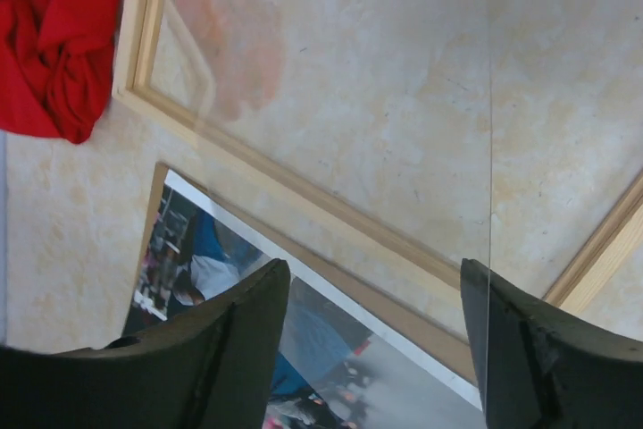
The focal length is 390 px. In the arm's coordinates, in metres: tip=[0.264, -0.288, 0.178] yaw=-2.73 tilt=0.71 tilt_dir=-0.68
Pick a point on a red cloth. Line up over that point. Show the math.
Red cloth: at (51, 35)
Spot straight below the gripper: (451, 190)
Offset right in the picture ~ -0.335 m
Offset up in the picture ~ 0.122 m
Picture right, in the arm's axes = (cos(yaw), sin(yaw)) = (cos(-2.73), sin(-2.73)) = (-0.916, -0.400)
Picture up, in the arm's axes = (-sin(yaw), cos(yaw)) = (0.400, -0.916)
Move = offset right * picture right + offset up * picture up = -0.335 * (-0.916, -0.400) + 0.122 * (0.400, -0.916) = (0.356, 0.022) m
Goal = tip + move = (0.264, -0.288) + (0.356, 0.022) = (0.620, -0.266) m
Distance to move = sqrt(0.356**2 + 0.022**2) = 0.357 m
Lined up already (within 0.02 m)? 0.357 >= 0.02, so no
